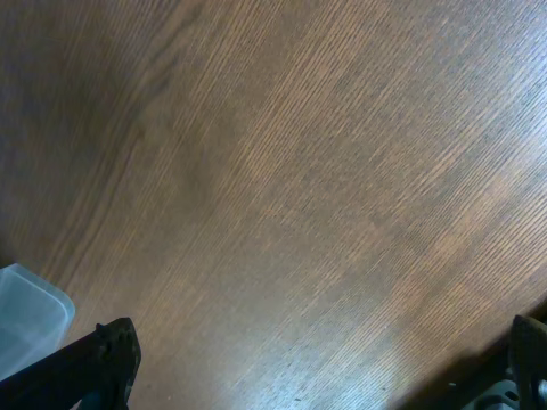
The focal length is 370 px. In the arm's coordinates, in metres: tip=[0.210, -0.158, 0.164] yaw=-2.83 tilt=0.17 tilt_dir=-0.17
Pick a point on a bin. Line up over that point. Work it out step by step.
Bin: pixel (0, 308)
Going straight down, the gripper lands at: (356, 168)
Gap right in the image ≈ -0.331 m
Gap up in the image ≈ -0.148 m
Image right, in the arm's axes = (cos(yaw), sin(yaw)) = (cos(-2.83), sin(-2.83)) = (-0.952, -0.307)
Image up, in the arm's axes = (-sin(yaw), cos(yaw)) = (0.307, -0.952)
Move = gap right · image right + gap up · image up = -0.331 · (-0.952, -0.307) + (-0.148) · (0.307, -0.952) = (0.270, 0.243) m
Target = tip + move = (0.210, -0.158) + (0.270, 0.243) = (0.480, 0.085) m
Distance to move = √(0.270² + 0.243²) = 0.363 m
Lined up before the move (within 0.02 m)? 0.363 ≥ 0.02, so no
